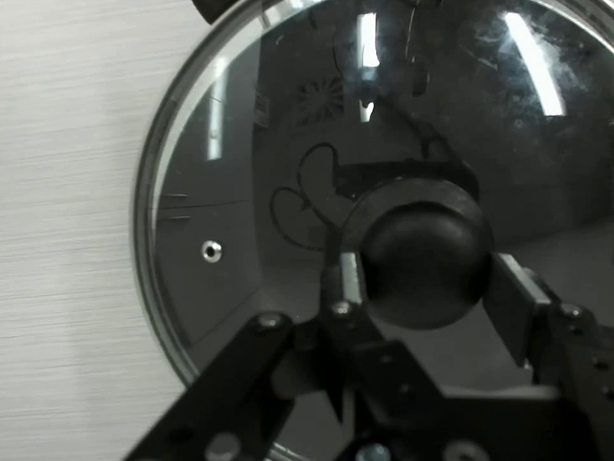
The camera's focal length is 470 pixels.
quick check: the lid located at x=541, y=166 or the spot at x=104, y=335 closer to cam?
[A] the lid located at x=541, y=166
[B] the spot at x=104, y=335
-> [A]
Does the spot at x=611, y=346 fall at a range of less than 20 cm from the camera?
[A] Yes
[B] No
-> [A]
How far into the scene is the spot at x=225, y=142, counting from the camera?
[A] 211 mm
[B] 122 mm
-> [A]
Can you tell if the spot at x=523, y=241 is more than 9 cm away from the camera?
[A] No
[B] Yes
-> [B]
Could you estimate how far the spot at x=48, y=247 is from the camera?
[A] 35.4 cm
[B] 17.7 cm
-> [A]
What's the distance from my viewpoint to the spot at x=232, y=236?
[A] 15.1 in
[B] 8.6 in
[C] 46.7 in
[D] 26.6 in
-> [B]
